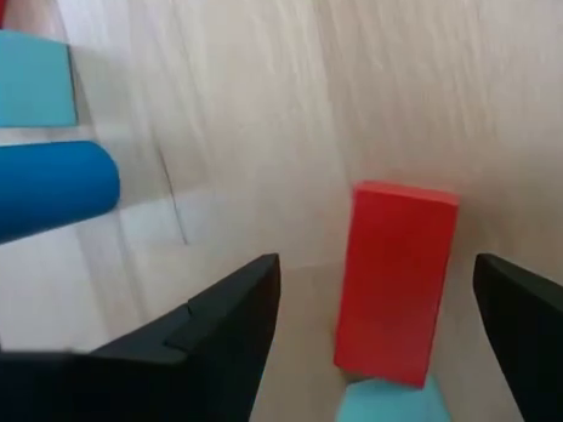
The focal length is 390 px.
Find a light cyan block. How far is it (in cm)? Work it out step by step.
Location: (387, 403)
Edge pixels: (341, 398), (443, 398)
Span in the image = 443 - 341 = 102 px
True span ≈ 3.5 cm
Distance = focal length · true span / span in the image = 390 · 3.5 / 102 = 13.4 cm
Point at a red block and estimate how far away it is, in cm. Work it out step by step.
Location: (394, 283)
Edge pixels: (345, 273), (442, 291)
Span in the image = √((442 - 345)² + (291 - 273)²) = 99 px
True span ≈ 2.9 cm
Distance = focal length · true span / span in the image = 390 · 2.9 / 99 = 11.4 cm
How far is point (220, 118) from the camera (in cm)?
13.4
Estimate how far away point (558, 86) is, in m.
0.11
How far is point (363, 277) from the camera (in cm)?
11.8
